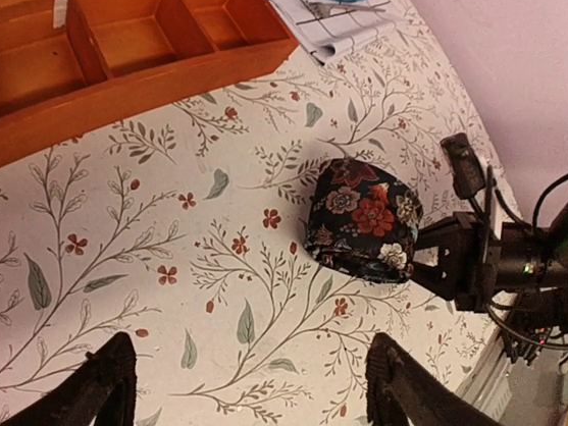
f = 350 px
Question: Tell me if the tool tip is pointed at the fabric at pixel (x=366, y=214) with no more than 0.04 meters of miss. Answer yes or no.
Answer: No.

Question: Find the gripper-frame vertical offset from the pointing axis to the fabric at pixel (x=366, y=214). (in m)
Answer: You'd move 0.040 meters down.

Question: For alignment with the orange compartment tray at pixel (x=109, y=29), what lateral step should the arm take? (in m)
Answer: Close to 0.119 meters left.

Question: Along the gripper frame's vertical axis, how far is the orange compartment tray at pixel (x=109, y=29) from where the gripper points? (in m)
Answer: The gripper should go 0.088 meters up.

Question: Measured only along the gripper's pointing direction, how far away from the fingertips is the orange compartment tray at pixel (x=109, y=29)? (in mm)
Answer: 223 millimeters from the fingertips.

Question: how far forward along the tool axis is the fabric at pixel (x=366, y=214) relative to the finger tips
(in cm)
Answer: The fabric at pixel (x=366, y=214): 14.3 centimeters.

